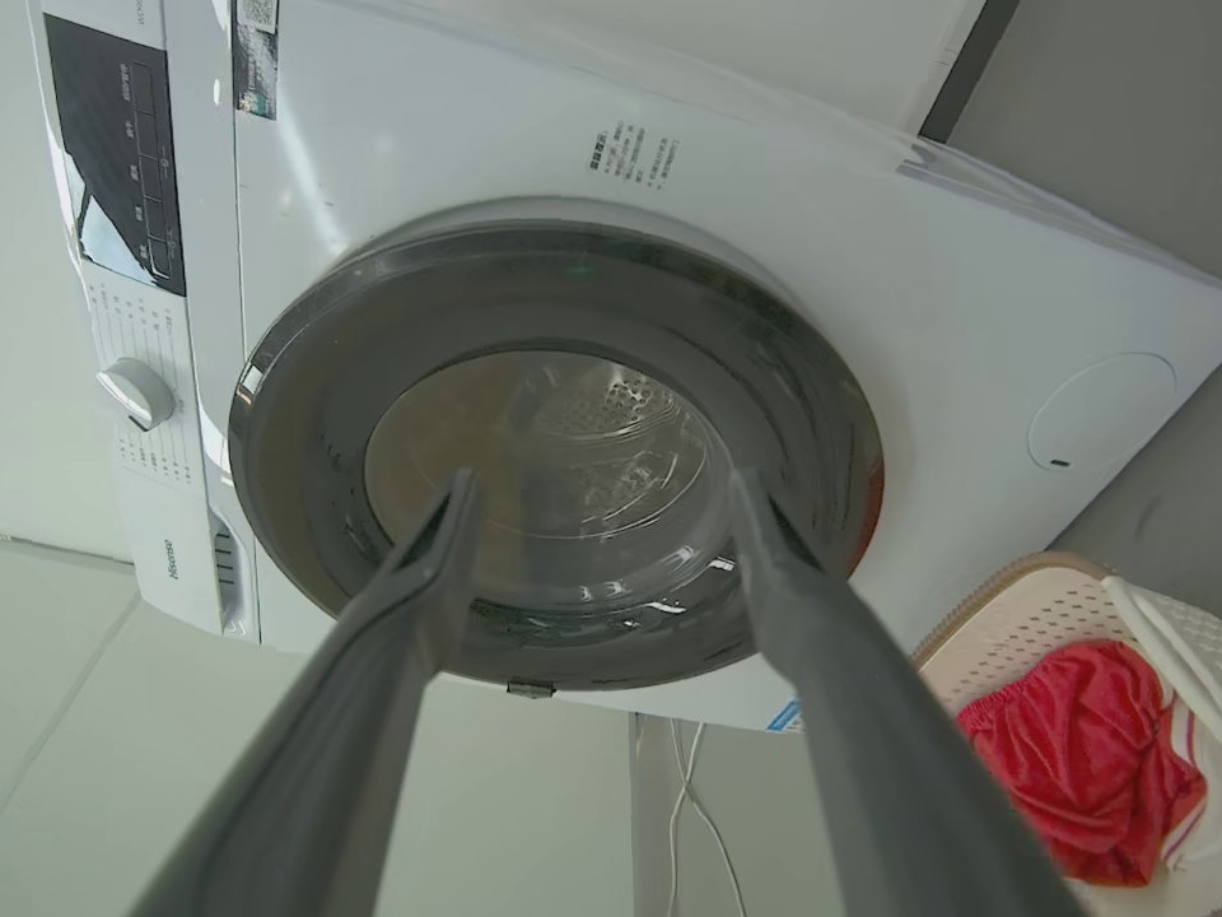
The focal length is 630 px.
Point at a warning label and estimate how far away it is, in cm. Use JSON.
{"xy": [633, 154], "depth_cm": 37.0}
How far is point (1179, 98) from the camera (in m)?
0.56
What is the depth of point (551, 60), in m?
0.34
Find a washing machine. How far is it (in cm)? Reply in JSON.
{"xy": [497, 246], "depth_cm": 34.4}
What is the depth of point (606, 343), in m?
0.40
